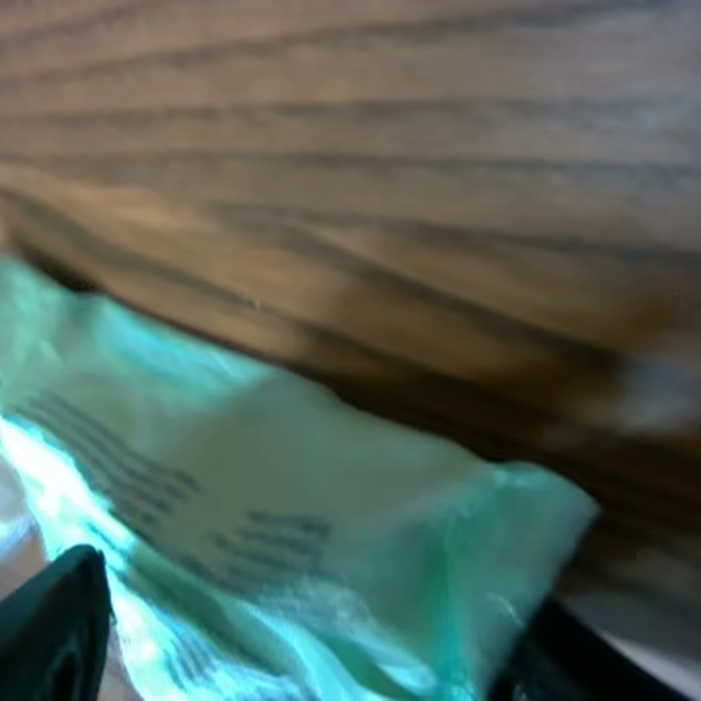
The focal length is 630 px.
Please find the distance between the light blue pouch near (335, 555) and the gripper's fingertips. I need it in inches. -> 0.8 in.
